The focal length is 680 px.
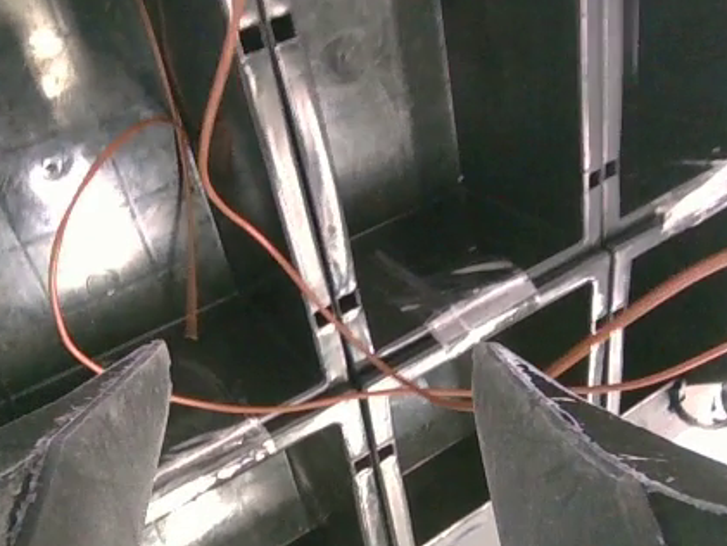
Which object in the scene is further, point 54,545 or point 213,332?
point 213,332

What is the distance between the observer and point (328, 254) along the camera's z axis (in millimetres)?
212

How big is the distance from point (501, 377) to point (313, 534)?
271 millimetres

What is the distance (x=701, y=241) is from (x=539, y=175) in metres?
0.14

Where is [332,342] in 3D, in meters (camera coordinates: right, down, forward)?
(-0.011, 0.023, 0.225)

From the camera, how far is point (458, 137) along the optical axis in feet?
1.04

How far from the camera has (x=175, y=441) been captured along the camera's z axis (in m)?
0.22

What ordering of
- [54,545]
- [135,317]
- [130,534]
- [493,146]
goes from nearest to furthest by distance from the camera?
[54,545] → [130,534] → [135,317] → [493,146]

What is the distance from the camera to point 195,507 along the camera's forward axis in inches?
12.51

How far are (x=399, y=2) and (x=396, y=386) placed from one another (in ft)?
0.51

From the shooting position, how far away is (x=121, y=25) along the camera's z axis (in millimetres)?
225

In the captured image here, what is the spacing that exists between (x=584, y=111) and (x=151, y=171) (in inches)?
6.35

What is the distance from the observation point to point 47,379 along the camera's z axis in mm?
255

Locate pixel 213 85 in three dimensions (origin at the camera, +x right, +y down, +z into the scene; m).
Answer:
(-0.044, -0.054, 0.193)

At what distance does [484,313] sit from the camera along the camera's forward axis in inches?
10.00

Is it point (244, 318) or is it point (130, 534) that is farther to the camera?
point (244, 318)

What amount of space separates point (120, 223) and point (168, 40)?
0.07 meters

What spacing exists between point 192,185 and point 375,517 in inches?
5.86

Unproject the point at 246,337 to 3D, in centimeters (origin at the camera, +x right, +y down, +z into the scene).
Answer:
(-4.6, 2.5, 25.9)

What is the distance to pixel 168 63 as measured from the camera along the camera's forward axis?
23.3 centimetres

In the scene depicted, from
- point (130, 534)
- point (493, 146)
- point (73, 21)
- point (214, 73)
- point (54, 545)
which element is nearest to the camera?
point (54, 545)

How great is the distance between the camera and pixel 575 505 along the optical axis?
0.294 feet

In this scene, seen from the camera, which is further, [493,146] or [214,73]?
[493,146]
